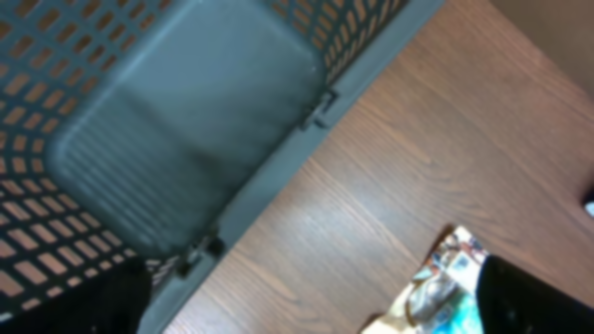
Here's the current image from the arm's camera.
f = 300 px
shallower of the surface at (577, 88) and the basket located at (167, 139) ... the basket located at (167, 139)
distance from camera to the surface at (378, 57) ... 16 centimeters
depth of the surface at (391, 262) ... 45 centimeters
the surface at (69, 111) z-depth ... 36 centimeters
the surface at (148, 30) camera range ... 38 centimeters
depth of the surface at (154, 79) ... 39 centimeters
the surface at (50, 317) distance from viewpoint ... 6 centimeters
